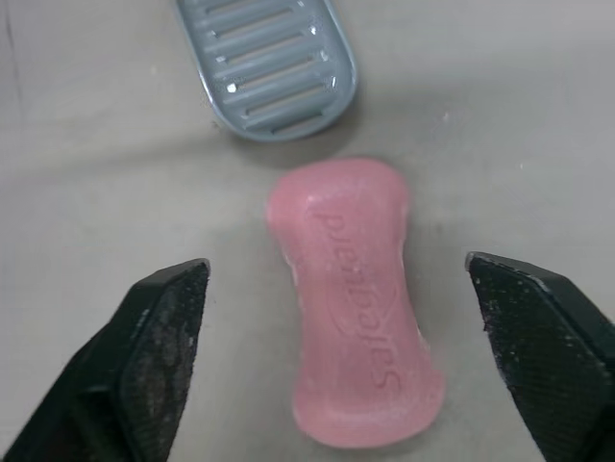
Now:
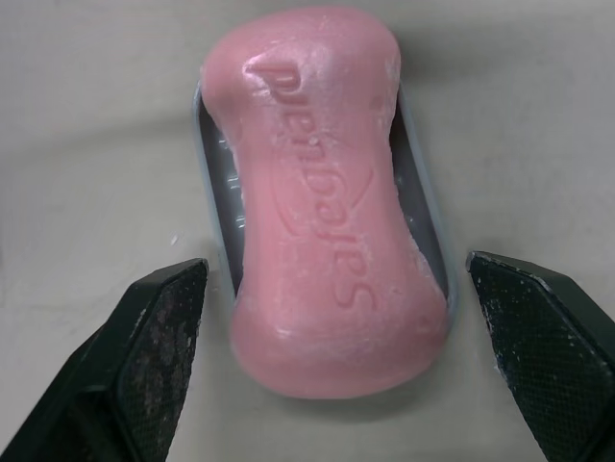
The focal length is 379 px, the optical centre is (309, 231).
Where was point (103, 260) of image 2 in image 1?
[95, 85]
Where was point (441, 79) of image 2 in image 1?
out of view
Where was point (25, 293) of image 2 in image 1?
[32, 114]
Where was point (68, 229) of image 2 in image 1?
[65, 65]
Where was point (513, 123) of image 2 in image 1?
out of view
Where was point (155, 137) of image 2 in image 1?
out of view
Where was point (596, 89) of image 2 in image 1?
out of view
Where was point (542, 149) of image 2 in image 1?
out of view
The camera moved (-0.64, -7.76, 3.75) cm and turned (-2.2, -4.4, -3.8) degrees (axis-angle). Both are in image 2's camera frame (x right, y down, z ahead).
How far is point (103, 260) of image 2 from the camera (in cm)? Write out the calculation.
Match in image 1: (95, 85)
Lens distortion: small
Without the rotation = (95, 85) rotated by (2.2, 4.4, 3.8) degrees = (139, 61)
Parallax in y = 61 - 260 = -199 px
Pixels from centre = 61 - 231 = -170 px
Depth = (focal length * move down - pixels from centre * move ahead) / parallax = (379 * (-7.76) - (-170) * 3.75) / (-199) = (-2941.04 - (-637.5)) / (-199) = -2303.54 / (-199) = 11.6 cm
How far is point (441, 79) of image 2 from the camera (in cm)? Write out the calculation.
Match in image 1: out of view, so can't triangulate
Depth by eye: about 11.4 cm
